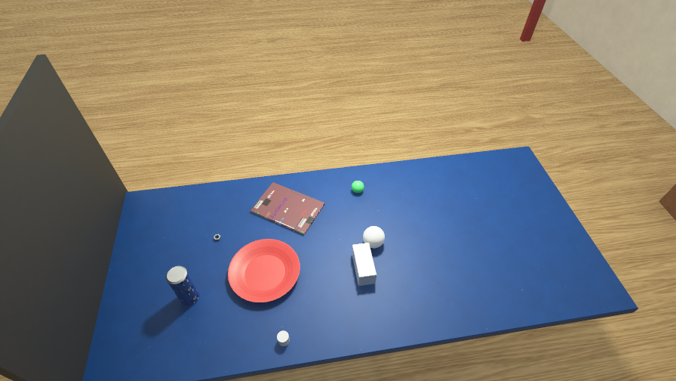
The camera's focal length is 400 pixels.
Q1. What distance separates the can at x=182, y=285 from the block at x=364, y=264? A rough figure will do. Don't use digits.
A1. Forty-nine centimetres.

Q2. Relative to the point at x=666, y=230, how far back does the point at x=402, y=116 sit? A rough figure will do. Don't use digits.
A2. Sixty-two centimetres.

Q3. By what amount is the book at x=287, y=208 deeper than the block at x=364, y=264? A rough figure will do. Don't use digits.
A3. Eighteen centimetres.

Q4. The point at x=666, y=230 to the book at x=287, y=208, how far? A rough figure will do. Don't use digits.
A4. Two hundred eighteen centimetres.

